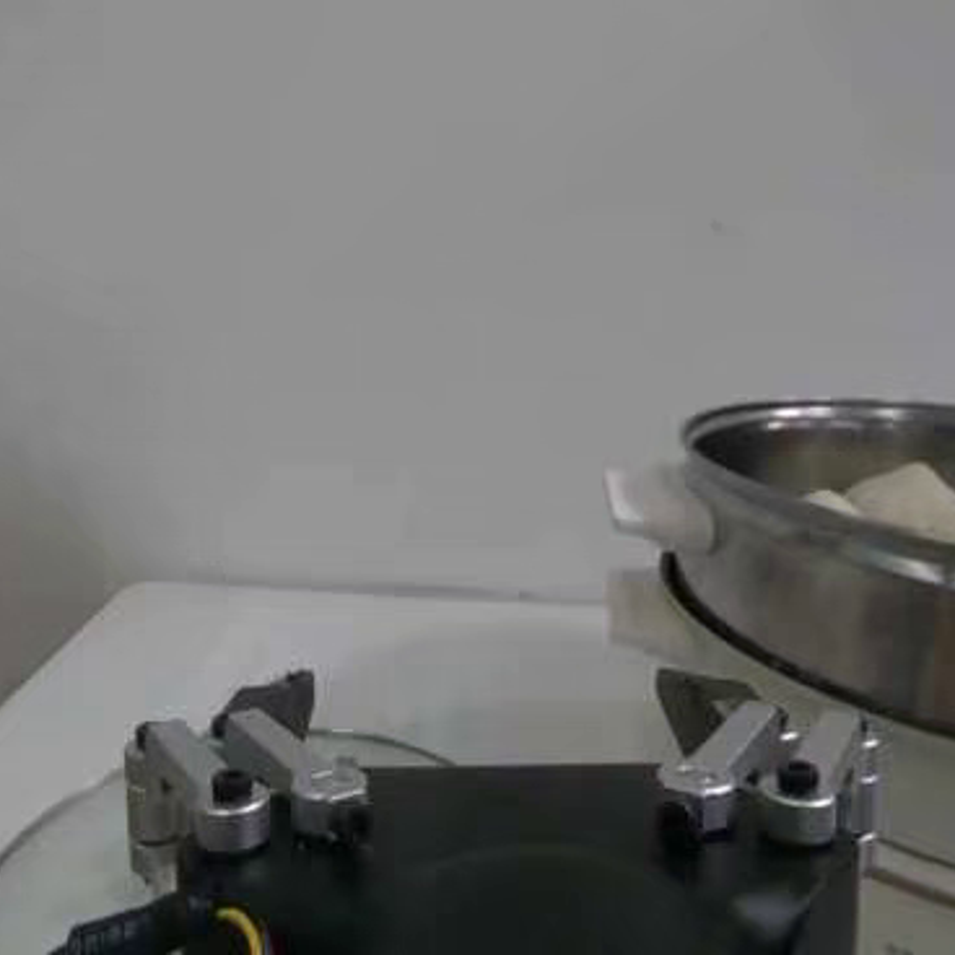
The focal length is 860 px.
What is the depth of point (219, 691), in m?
0.599
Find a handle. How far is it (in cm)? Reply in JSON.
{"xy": [657, 512], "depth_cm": 39.3}
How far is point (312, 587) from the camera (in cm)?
77.8
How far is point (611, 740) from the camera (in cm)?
55.7
